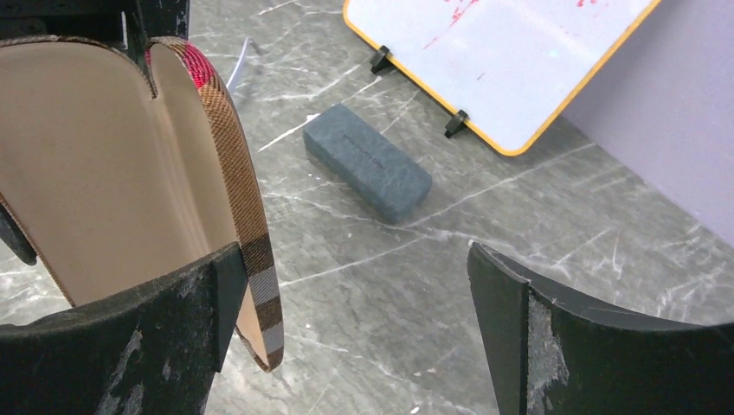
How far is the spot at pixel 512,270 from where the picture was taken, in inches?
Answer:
4.3 inches.
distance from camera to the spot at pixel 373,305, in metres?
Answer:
0.393 metres.
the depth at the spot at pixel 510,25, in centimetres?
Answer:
44.2 centimetres.
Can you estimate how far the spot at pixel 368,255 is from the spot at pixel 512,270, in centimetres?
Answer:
31.6 centimetres.
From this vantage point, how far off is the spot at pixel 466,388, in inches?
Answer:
14.3 inches.
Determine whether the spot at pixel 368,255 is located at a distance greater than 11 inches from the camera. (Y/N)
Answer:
Y.
